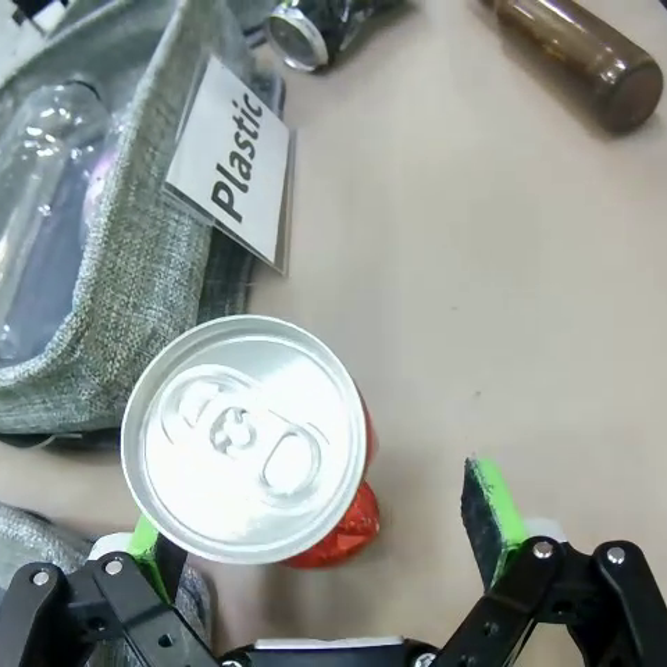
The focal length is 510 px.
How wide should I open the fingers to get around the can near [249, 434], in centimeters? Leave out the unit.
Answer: 5.1
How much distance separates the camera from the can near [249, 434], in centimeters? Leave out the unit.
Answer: 10.1
